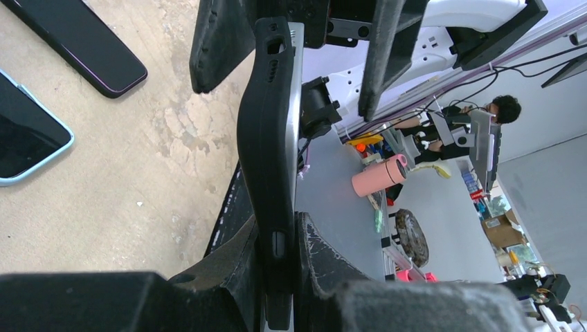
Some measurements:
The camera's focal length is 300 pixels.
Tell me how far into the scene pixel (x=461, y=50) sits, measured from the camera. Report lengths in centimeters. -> About 42.2 cm from the camera.
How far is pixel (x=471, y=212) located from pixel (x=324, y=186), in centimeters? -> It comes to 232.6 cm.
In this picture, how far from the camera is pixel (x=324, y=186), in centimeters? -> Around 68.7 cm.
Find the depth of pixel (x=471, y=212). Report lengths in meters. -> About 2.507 m from the camera.
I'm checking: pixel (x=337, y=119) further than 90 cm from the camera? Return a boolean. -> False
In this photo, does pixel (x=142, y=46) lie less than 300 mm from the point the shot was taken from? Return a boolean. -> False
